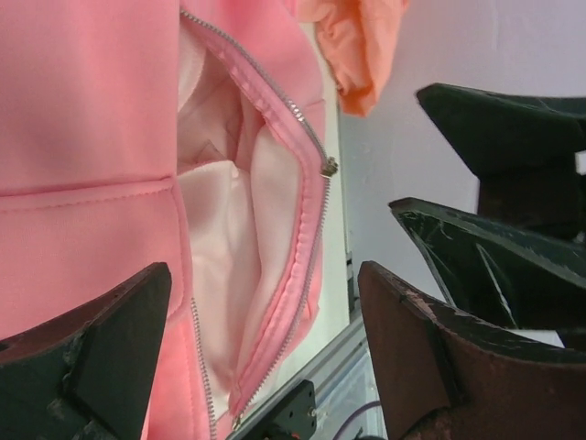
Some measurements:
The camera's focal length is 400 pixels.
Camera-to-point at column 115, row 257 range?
17.7 cm
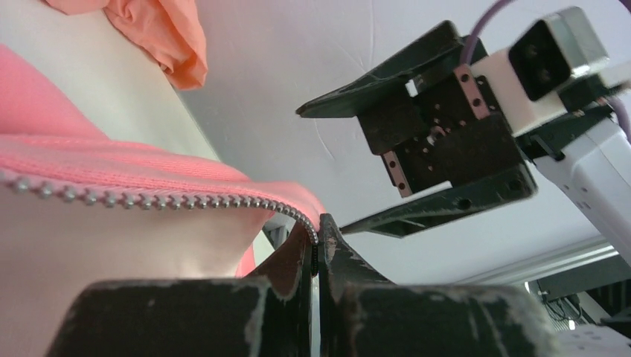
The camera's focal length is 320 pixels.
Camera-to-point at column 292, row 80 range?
48.7 cm
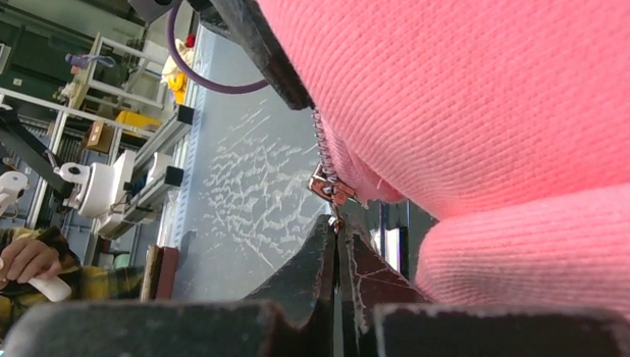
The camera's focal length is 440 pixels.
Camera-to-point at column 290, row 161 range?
41.9 cm
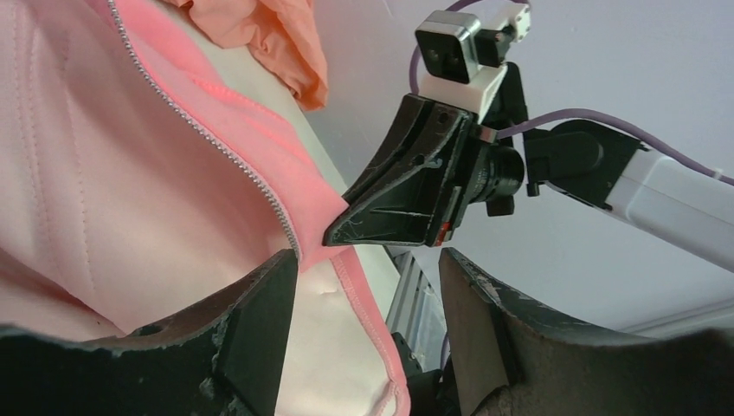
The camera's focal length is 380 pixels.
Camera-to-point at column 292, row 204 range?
18.4 cm
